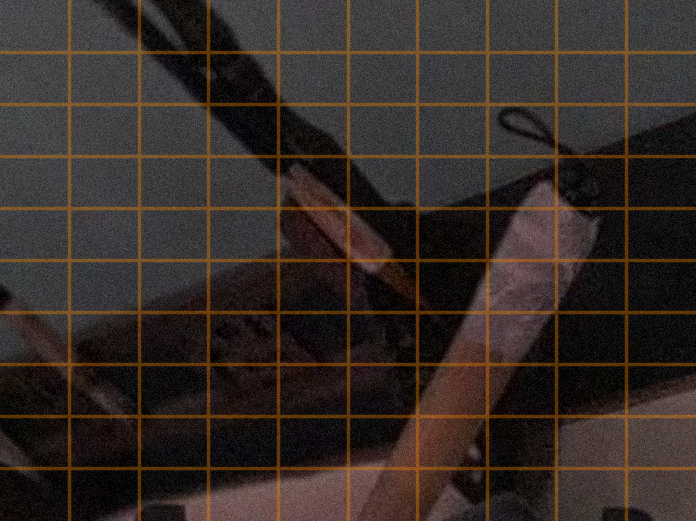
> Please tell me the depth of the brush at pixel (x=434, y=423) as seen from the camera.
~20.7 cm
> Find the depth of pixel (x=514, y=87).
~44.5 cm
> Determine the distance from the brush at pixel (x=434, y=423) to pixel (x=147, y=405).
~22.0 cm
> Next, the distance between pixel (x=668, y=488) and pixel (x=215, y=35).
~18.1 cm
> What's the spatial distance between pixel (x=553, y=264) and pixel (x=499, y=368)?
~2.5 cm
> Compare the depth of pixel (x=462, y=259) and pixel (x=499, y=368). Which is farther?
pixel (x=462, y=259)
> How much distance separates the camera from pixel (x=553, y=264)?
~18.1 cm
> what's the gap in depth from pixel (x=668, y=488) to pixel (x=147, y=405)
~10.4 cm
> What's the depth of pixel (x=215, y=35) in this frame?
~26.1 cm
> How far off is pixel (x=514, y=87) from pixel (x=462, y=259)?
~13.9 cm
